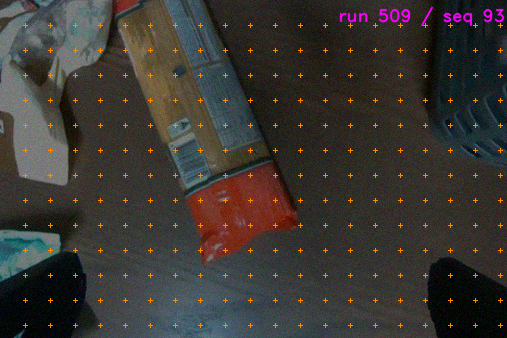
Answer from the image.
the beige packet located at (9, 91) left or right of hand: left
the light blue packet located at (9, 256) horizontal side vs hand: left
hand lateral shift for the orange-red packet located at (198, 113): left 2.0 inches
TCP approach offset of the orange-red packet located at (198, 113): 8.9 inches
